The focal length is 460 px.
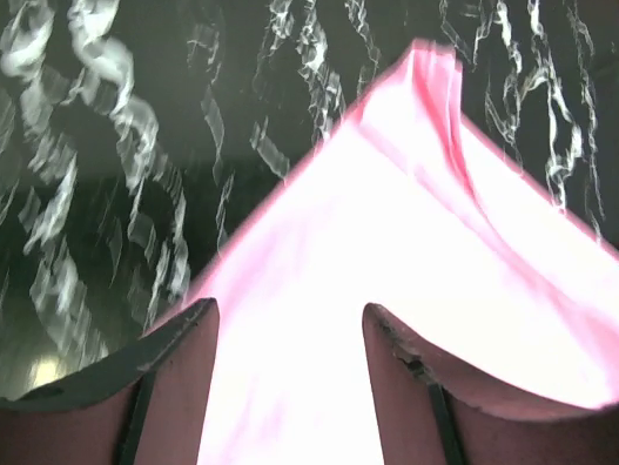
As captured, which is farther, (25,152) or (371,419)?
(371,419)

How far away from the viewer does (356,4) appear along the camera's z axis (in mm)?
335

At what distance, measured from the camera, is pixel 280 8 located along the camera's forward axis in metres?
0.32

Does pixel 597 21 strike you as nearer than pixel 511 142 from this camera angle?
No

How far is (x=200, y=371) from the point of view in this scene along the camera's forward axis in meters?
0.12

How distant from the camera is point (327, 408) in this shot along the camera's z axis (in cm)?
30.6

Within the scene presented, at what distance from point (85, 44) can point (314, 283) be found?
204mm

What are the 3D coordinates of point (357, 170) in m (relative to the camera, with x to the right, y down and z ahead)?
(0.034, -0.043, 0.325)

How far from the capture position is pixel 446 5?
361 mm

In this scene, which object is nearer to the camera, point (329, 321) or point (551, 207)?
point (329, 321)

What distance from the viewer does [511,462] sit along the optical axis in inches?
2.01

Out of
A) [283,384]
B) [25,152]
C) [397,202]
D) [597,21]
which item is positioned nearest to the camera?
[25,152]

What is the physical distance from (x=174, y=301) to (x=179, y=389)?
7.31 inches

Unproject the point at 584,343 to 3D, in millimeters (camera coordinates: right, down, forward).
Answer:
(230, 93, 382)

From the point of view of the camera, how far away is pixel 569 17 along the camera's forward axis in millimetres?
403

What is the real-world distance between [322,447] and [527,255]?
217 millimetres

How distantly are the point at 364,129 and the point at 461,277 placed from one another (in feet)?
0.43

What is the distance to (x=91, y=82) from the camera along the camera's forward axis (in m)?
0.27

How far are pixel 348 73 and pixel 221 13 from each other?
0.09 metres

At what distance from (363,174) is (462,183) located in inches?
3.09

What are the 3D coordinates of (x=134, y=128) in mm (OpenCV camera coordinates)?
(-106, -63, 278)

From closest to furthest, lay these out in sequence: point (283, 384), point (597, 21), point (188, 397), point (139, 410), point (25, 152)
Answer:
point (139, 410), point (188, 397), point (25, 152), point (283, 384), point (597, 21)

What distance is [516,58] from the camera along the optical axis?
1.249 ft
